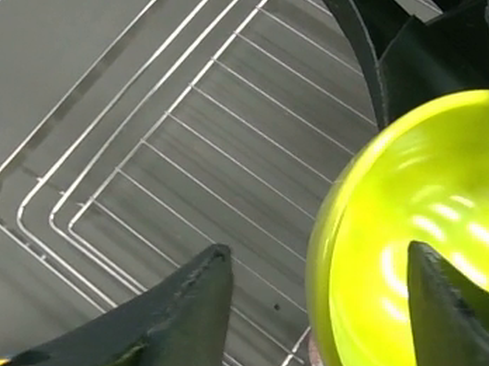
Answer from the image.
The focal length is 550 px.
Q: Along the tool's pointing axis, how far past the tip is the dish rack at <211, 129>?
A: It's 25.0 centimetres.
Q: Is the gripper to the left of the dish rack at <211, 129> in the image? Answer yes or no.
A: No
